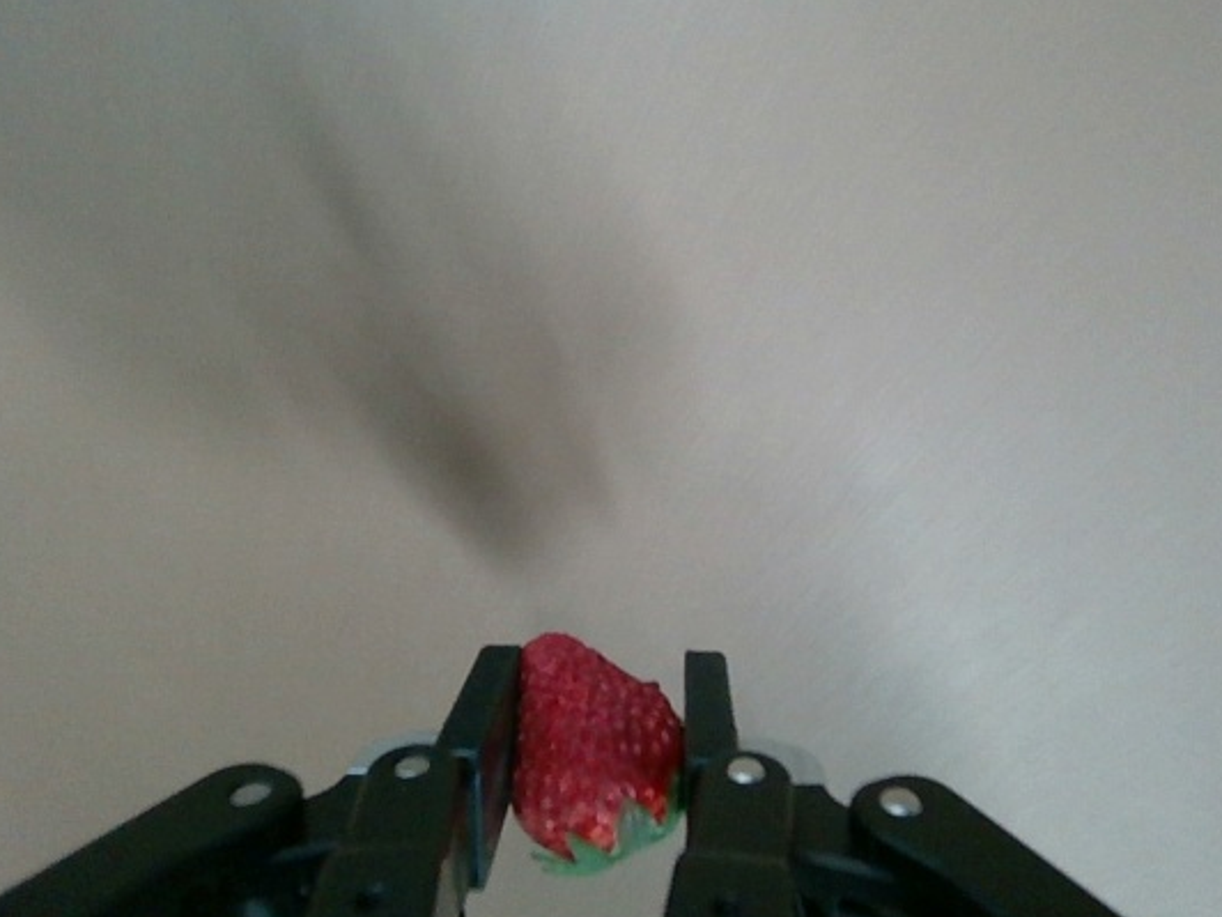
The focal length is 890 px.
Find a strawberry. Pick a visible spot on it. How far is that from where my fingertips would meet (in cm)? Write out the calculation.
Where the fingertips would meet: at (601, 737), depth: about 16.4 cm
Strawberry: at (600, 741), depth: about 13.2 cm
Ahead = object depth - fingertip depth = 13.2 - 16.4 = -3.2 cm
Right of the fingertips: about 0.2 cm
Down from the fingertips: about -1.2 cm
Straight-line distance = sqrt(ahead^2 + right^2 + down^2) = sqrt((-3.2)^2 + 0.2^2 + (-1.2)^2) = 3.4 cm
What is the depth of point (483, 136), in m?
0.19
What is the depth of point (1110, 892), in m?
0.24
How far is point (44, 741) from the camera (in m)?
0.22
